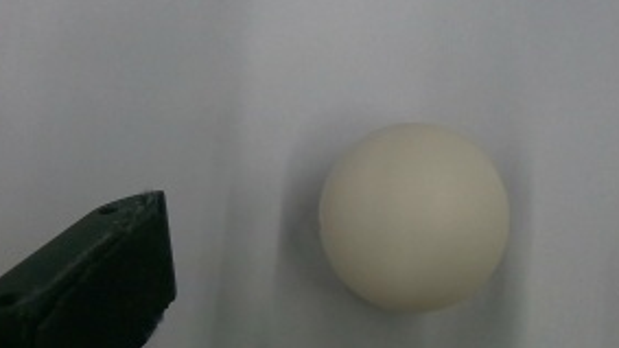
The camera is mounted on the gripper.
- the white ball width, estimated (meters): 0.039
